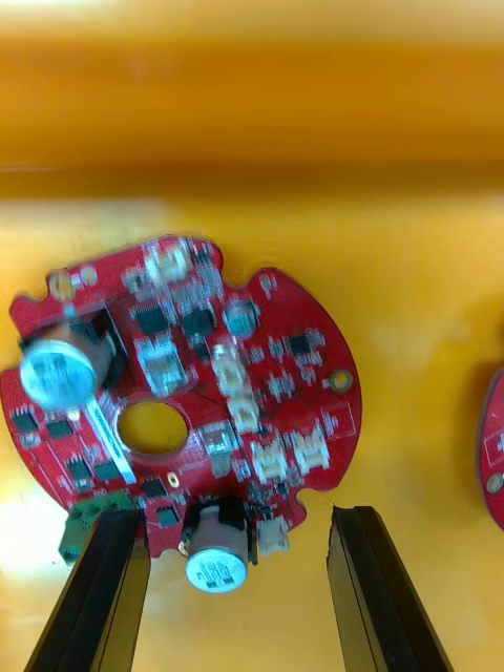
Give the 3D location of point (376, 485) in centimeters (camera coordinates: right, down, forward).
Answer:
(4.3, 5.1, 13.2)

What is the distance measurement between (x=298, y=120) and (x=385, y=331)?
61mm

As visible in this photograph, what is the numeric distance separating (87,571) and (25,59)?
4.27 inches

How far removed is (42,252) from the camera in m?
0.10

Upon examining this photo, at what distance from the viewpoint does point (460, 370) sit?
0.408 feet

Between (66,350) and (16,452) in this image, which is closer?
(66,350)

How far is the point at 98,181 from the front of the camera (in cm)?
9.8

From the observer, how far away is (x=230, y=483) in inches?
4.53

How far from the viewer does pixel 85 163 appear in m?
0.10

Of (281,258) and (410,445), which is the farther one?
(410,445)

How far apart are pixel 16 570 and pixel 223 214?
0.12 m

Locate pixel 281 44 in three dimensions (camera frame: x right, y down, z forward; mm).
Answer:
(9, -66, 95)

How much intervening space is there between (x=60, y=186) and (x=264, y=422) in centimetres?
7.7

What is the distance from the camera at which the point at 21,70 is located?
0.09 m

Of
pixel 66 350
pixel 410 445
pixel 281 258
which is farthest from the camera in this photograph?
pixel 410 445

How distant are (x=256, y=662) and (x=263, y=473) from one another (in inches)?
3.47

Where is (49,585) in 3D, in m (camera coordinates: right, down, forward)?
(-0.060, 0.081, 0.127)

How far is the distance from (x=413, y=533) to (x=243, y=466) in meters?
0.07

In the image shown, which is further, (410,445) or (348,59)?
(410,445)

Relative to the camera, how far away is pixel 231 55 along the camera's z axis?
0.310ft

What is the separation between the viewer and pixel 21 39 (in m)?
0.09

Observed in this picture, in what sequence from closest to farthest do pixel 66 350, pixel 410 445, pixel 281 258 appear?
pixel 66 350 → pixel 281 258 → pixel 410 445

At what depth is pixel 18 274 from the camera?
0.10 meters
